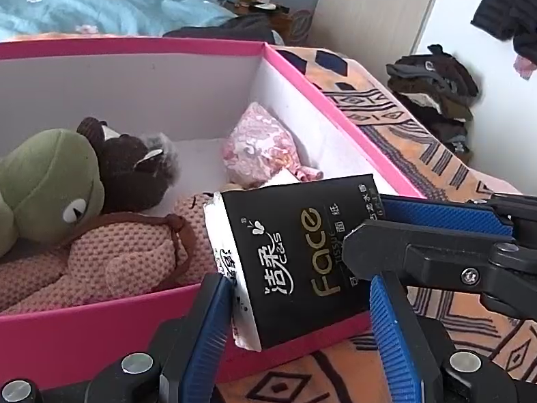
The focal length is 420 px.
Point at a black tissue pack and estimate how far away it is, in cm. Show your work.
Position in the image: (301, 255)
Edges: (286, 184), (322, 327)
Apparent size = sqrt((322 - 286)**2 + (327 - 184)**2) = 147 px
Physical size ~ 4.6 cm
Distance = focal length * physical size / apparent size = 420 * 4.6 / 147 = 13.1 cm
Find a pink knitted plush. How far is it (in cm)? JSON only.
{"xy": [76, 262], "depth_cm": 20.2}
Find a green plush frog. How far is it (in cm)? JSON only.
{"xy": [28, 194], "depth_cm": 18.9}
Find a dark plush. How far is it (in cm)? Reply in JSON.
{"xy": [134, 167], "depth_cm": 26.4}
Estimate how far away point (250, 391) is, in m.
0.222
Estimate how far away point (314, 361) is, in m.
0.251
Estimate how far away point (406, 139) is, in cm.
55.0
